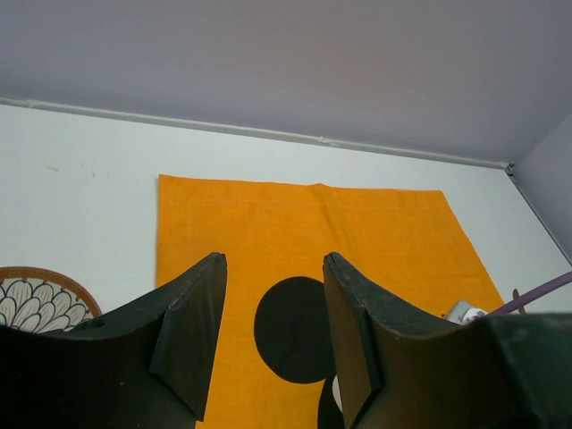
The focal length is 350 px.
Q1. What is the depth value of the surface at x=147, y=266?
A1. Looks like 46.1 cm.

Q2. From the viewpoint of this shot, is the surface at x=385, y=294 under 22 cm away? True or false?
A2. True.

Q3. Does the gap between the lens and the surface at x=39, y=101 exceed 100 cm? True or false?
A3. False.

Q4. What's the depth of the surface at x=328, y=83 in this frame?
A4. About 65.3 cm.

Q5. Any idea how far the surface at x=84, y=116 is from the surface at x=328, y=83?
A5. That's roughly 43.8 cm.

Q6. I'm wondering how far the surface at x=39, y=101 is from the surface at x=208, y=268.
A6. The distance is about 66.0 cm.

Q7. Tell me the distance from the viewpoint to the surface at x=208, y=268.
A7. That's 12.0 cm.

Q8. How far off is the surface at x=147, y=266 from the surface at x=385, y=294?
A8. Around 42.6 cm, point to point.

